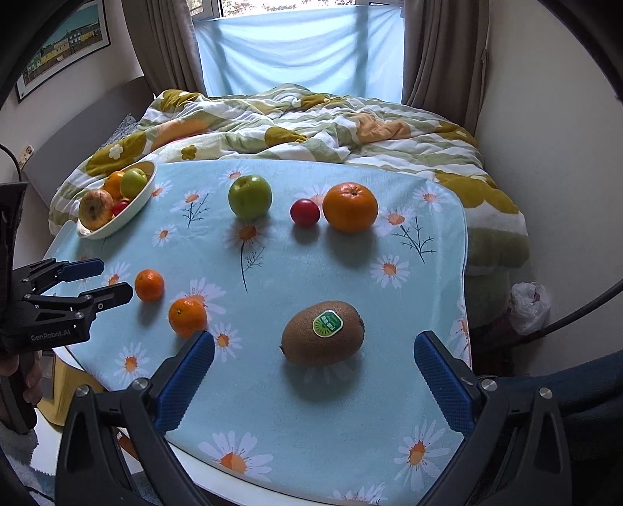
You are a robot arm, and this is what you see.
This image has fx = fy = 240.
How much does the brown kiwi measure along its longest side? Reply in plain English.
Looks like 6.5 cm.

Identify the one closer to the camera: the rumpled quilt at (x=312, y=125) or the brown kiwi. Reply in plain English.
The brown kiwi is closer.

